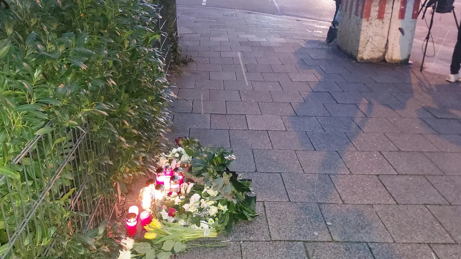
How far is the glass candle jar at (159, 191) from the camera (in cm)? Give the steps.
Endpoints: (159, 183), (159, 199)
Actual span ~ 12.4 cm
Span in the image = 199 - 183 = 16 px
Focal length ~ 380 px
Distance from the camera = focal length * actual span / span in the image = 380 * 12.4 / 16 = 294.5 cm
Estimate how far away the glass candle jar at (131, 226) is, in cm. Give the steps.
Endpoints: (131, 212), (131, 236)
Actual span ~ 17.3 cm
Span in the image = 236 - 212 = 24 px
Distance from the camera = focal length * actual span / span in the image = 380 * 17.3 / 24 = 273.9 cm
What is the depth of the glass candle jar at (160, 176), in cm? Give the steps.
Endpoints: (160, 167), (160, 184)
Actual span ~ 13.5 cm
Span in the image = 184 - 167 = 17 px
Distance from the camera = focal length * actual span / span in the image = 380 * 13.5 / 17 = 301.8 cm
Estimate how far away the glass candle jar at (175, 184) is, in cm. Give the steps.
Endpoints: (175, 175), (175, 193)
Actual span ~ 14.5 cm
Span in the image = 193 - 175 = 18 px
Distance from the camera = focal length * actual span / span in the image = 380 * 14.5 / 18 = 306.1 cm
